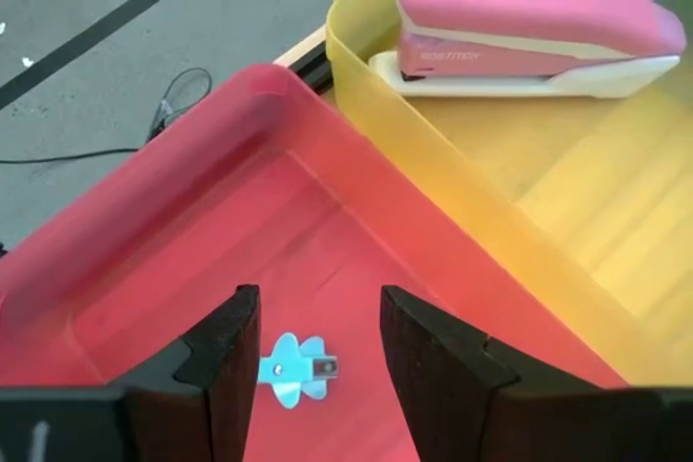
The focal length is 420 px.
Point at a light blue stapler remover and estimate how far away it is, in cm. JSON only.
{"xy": [295, 372], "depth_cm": 21.4}
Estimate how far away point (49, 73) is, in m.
1.281
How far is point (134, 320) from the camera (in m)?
0.233
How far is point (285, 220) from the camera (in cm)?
24.6
